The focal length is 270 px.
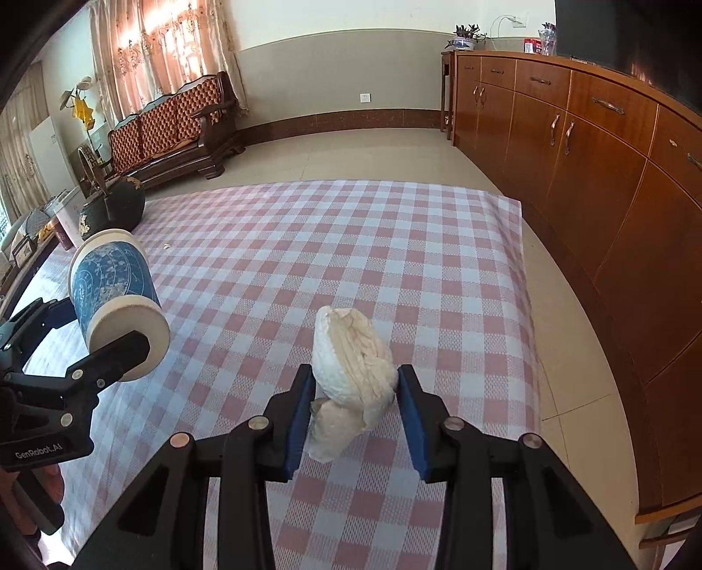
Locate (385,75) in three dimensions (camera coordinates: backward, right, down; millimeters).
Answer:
(-1641, 259, -1886)

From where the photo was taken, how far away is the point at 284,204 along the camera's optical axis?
0.946 feet

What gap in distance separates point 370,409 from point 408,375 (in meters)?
0.021

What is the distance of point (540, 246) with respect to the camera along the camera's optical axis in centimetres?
87.8

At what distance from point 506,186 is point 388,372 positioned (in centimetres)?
137.7

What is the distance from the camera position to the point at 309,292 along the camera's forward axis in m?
0.192

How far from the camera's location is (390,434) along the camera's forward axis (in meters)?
0.124

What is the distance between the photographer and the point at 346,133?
1992mm

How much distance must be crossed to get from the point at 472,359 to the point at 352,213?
0.179 meters

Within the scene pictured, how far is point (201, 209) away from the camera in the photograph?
32.2cm

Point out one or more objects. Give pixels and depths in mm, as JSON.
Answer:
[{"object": "soft wadded tissue", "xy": [351, 355], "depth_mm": 102}]

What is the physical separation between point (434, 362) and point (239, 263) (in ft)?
0.595

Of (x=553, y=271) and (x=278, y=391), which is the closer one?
(x=278, y=391)

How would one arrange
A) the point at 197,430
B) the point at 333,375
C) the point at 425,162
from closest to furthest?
1. the point at 333,375
2. the point at 197,430
3. the point at 425,162

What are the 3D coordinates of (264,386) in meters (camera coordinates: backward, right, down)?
(-0.148, -0.053, 0.049)

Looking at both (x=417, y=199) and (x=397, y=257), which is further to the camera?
(x=417, y=199)

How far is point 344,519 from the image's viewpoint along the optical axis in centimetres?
9.7

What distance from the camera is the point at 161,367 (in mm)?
160
